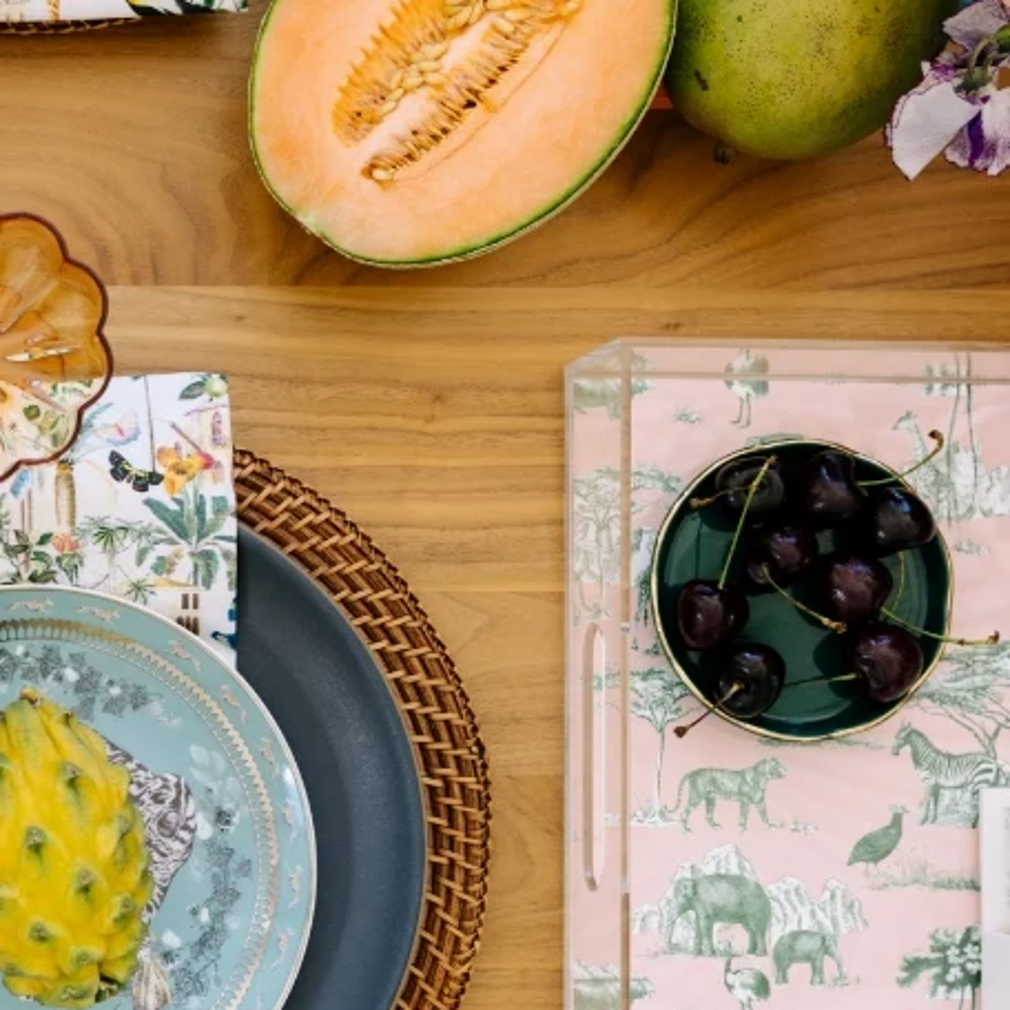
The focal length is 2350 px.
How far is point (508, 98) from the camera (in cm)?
83.2
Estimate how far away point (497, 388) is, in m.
0.90
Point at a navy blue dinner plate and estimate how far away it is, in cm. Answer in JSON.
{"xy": [324, 754], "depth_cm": 87.8}
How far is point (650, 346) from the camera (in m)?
0.87
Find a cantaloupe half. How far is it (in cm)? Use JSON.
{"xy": [459, 49], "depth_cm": 83.2}
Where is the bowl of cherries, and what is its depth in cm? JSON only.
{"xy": [802, 592], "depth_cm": 85.6}
